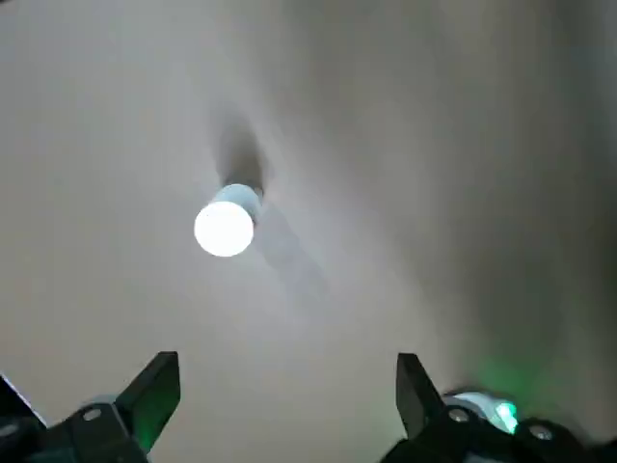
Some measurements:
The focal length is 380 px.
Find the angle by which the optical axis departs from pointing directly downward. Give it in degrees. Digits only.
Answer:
16
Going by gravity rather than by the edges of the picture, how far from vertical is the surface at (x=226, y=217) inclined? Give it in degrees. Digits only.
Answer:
89
